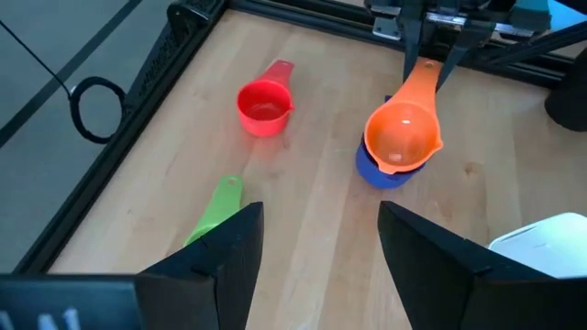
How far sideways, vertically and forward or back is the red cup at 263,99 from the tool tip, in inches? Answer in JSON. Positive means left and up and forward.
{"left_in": 2.3, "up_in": 0.0, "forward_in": 13.8}
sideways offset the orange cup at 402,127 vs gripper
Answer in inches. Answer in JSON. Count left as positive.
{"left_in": -4.4}
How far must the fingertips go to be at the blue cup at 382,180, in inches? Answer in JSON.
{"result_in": 10.7}
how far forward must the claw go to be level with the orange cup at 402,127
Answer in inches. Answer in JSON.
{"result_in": 9.5}
